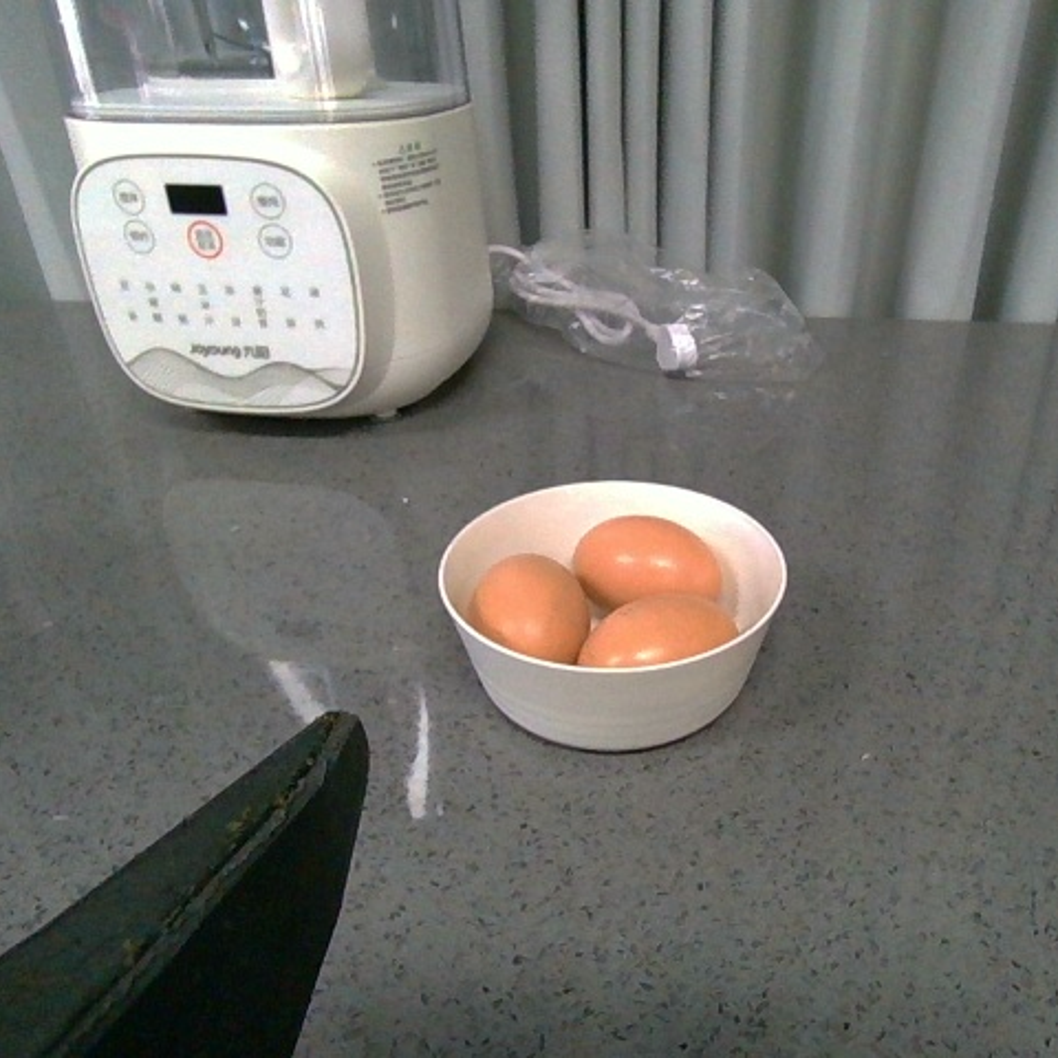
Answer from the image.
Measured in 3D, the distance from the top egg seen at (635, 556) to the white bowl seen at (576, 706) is 2.9 in.
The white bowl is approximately 4.3 in in width.
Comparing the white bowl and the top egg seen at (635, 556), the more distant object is the top egg.
